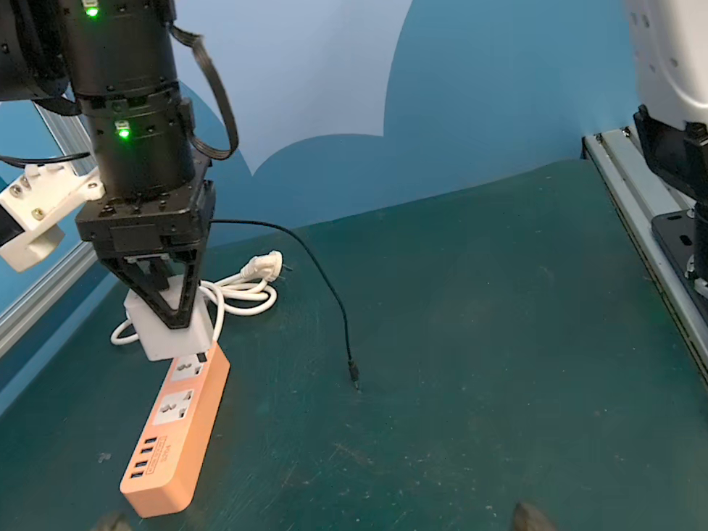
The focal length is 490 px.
Q1. How far do the arm's fingertips sit from the orange-pink power strip located at column 171, row 443, in centimeters?
A1. 33.0

Q2. How much lateral travel brings the tool tip in line with the white charger cube located at column 167, row 342, in centimeters?
A2. left by 10.8

Q3. What's the remaining forward stroke to the white charger cube located at column 167, row 342, in centimeters?
A3. 21.7

